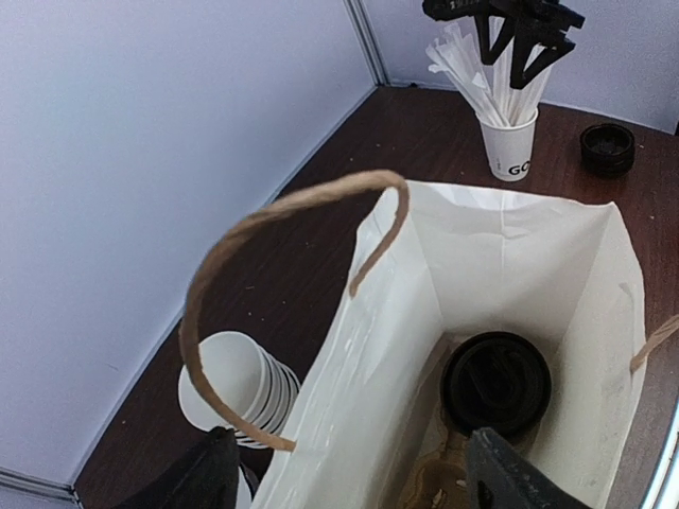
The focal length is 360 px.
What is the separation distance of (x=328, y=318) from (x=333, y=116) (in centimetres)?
50.4

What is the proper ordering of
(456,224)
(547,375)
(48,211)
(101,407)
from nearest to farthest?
(456,224)
(547,375)
(48,211)
(101,407)

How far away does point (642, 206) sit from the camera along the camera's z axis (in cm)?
39.2

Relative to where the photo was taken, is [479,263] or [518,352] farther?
[518,352]

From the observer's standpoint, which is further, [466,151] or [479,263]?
[466,151]

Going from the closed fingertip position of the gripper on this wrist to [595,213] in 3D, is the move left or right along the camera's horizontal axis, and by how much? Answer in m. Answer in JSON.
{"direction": "right", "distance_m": 0.116}

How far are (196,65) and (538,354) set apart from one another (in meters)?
0.61

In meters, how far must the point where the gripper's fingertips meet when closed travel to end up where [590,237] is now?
0.15

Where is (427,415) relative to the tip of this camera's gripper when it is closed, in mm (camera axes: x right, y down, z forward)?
(79, 101, 246)

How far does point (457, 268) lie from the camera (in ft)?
0.75

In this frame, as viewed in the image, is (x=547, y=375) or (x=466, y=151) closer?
(x=547, y=375)

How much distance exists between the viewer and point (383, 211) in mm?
183

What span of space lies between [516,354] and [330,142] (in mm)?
594

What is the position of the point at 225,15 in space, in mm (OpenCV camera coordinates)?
(-213, -431, 488)

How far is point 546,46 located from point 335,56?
57.1 centimetres

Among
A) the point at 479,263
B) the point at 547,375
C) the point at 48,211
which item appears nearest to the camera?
the point at 479,263

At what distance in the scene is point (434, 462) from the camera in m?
0.32

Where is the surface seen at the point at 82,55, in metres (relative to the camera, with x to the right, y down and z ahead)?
(-0.375, -0.294, 0.344)

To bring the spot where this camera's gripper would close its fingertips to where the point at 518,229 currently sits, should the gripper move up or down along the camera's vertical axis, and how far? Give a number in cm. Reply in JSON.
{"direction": "up", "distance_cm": 7.1}

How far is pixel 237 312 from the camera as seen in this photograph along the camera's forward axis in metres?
0.54

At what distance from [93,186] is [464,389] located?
540 mm

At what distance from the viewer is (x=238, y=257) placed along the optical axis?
2.010 ft

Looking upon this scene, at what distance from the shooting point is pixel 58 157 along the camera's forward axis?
0.37m

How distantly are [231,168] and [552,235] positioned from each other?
0.57 meters

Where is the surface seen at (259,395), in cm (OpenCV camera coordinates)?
(-6.7, 9.7, 24.9)

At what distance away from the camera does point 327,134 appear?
2.501 ft

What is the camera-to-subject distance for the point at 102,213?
1.480 ft
